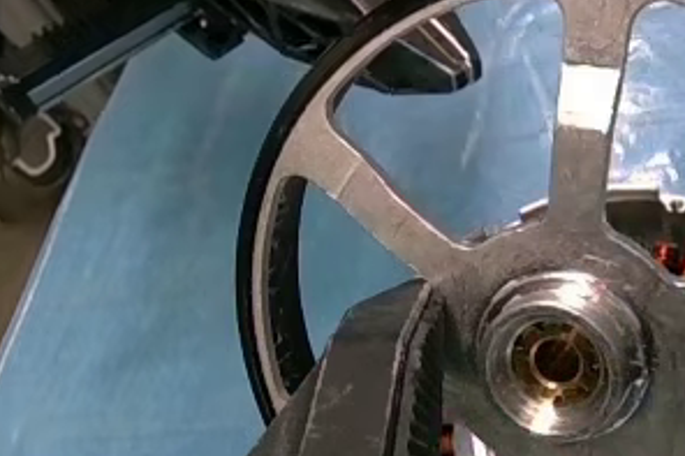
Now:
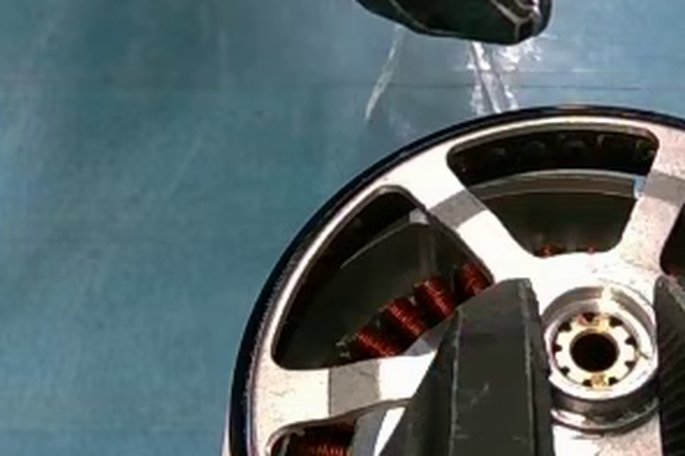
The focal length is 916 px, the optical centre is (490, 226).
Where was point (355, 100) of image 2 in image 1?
[450, 156]
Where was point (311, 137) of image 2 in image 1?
[421, 189]
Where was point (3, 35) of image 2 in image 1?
[180, 142]
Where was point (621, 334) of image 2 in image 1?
moved
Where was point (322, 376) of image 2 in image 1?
hidden
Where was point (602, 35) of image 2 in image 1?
[650, 78]
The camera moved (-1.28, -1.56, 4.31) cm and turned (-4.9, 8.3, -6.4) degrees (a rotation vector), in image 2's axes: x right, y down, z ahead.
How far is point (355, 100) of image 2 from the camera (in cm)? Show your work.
Same point in image 1: (450, 156)
Lens distortion: small
Corrected for the turn = (450, 156) rotated by (4.9, -8.3, 6.4) degrees = (327, 63)
Disparity in y = 63 - 100 = -37 px
Pixels from centre = 63 - 226 = -163 px
Depth = (focal length * move down - pixels from centre * move ahead) / disparity = (916 * (-1.56) - (-163) * 4.31) / (-37) = (-1428.96 - (-702.53)) / (-37) = -726.43 / (-37) = 19.6 cm
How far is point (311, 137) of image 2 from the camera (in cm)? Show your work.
Same point in image 1: (421, 189)
Lens distortion: small
Corrected for the turn = (421, 189) rotated by (4.9, -8.3, 6.4) degrees = (293, 93)
Disparity in y = 93 - 137 = -44 px
Pixels from centre = 93 - 226 = -133 px
Depth = (focal length * move down - pixels from centre * move ahead) / disparity = (916 * (-1.56) - (-133) * 4.31) / (-44) = (-1428.96 - (-573.23)) / (-44) = -855.73 / (-44) = 19.4 cm
